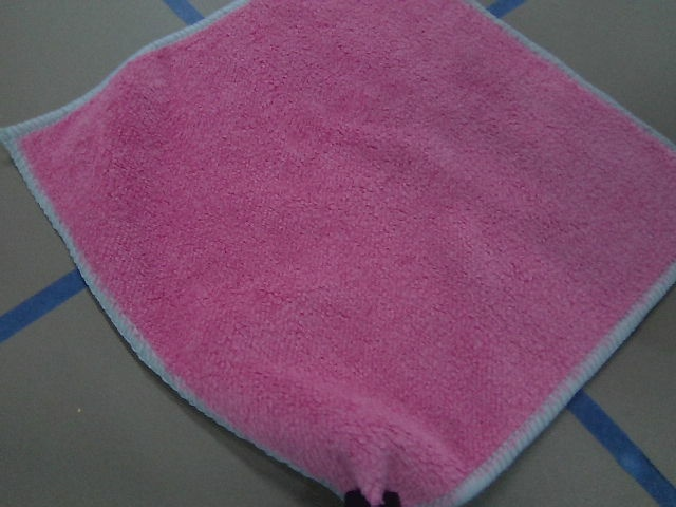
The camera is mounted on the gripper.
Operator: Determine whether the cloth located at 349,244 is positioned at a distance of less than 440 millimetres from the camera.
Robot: Yep.
